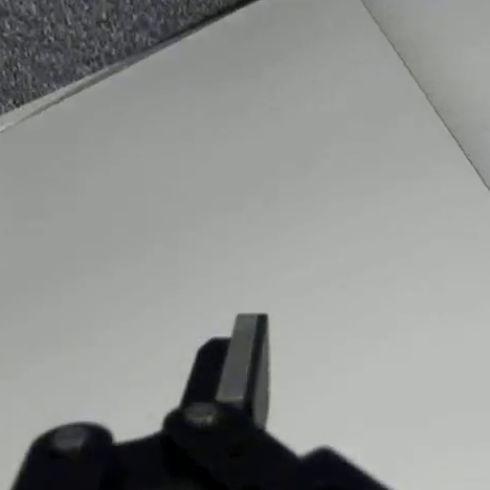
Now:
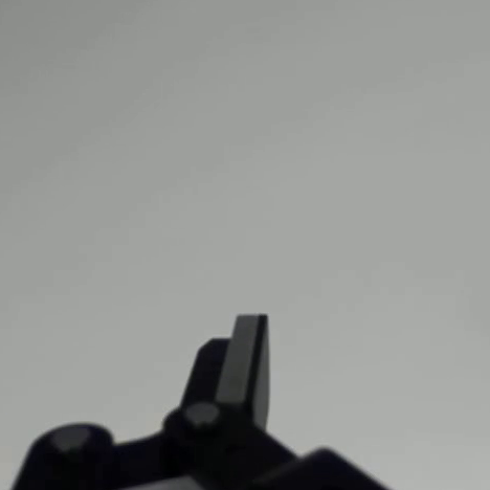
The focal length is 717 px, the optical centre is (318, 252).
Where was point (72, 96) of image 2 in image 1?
[125, 366]
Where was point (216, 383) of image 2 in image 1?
on the gripper
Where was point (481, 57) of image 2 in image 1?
[459, 356]
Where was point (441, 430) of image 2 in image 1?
out of view
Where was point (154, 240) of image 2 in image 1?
out of view
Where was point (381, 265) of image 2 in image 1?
out of view
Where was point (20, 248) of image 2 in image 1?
out of view
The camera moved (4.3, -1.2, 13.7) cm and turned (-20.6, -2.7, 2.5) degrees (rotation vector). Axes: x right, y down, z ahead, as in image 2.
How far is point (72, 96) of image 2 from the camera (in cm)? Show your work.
Match in image 1: (125, 366)
Lens distortion: small
With the camera's turn undone = (125, 366) rotated by (20.6, 2.7, -2.5) degrees = (160, 113)
Shift in x = 160 − 72 = 88 px
Pixels from centre = 160 − 318 = -158 px
Depth = (focal length × move right − pixels from centre × move ahead) ÷ shift = (717 × 4.3 − (-158) × 13.7) ÷ 88 = (3083.1 − (-2164.6)) ÷ 88 = 5247.7 ÷ 88 = 59.6 cm
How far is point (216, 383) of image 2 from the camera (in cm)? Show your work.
Match in image 1: it moves with the camera, so can't triangulate
Depth ≈ 13.0 cm
